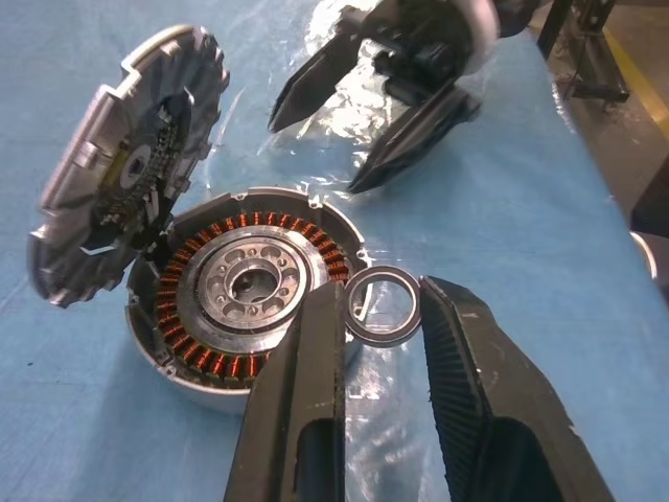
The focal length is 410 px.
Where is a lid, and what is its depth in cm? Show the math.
Location: (138, 143)
Opposite edges: (50, 302), (204, 31)
Size in the image = sqrt((204 - 50)^2 + (302 - 31)^2) = 312 px
True size: about 8.7 cm
Depth = focal length * true size / size in the image = 410 * 8.7 / 312 = 11.4 cm
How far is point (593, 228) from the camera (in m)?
0.210
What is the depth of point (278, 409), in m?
0.064
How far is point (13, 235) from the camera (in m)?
0.206
